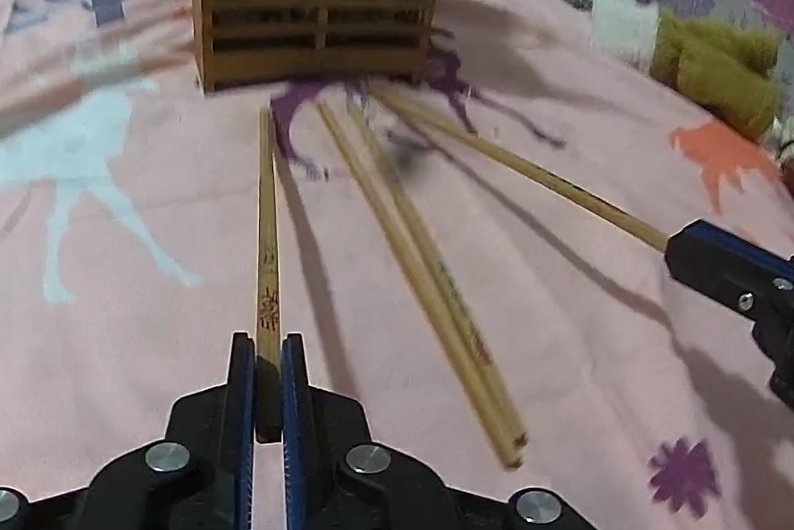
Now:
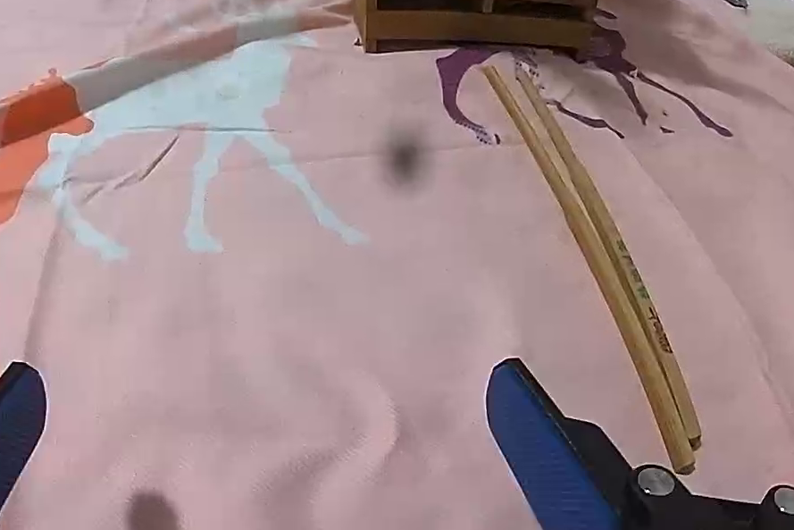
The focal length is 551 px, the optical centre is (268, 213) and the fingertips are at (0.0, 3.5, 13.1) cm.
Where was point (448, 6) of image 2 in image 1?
[283, 45]
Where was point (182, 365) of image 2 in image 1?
[50, 410]
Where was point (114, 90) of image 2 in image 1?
out of view
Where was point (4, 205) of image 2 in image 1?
out of view
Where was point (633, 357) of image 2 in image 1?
[455, 369]
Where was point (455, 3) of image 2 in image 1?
[289, 41]
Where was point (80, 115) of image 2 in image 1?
out of view
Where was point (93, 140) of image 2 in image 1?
out of view
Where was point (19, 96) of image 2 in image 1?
out of view
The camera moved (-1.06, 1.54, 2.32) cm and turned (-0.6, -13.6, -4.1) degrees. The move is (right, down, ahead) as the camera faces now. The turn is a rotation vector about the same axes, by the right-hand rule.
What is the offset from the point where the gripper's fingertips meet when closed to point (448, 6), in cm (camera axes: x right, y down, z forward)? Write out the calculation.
Match in image 1: (283, 45)
Lens distortion: too large to triangulate
Depth by eye ~ 27.7 cm
Right of the camera ~ 10.0 cm
Down from the camera ~ -11.4 cm
From the fingertips = (right, down, depth) - fingertips = (10.0, -11.4, 27.7) - (0.0, 3.5, 13.1) = (10.0, -14.9, 14.6) cm
Is that point where the fingertips would close? no
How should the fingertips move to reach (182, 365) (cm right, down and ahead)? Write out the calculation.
Match in image 1: (50, 410)
Lens distortion: too large to triangulate
Depth by eye ~ 15.8 cm
Right of the camera = (x - centre x) * depth / focal length = (182 - 268) * 15.8 / 551 = -2.5 cm
Down from the camera = (y - centre y) * depth / focal length = (365 - 213) * 15.8 / 551 = 4.4 cm
From the fingertips = (right, down, depth) - fingertips = (-2.5, 4.4, 15.8) - (0.0, 3.5, 13.1) = (-2.5, 0.9, 2.7) cm
Is that point where the fingertips would close? no
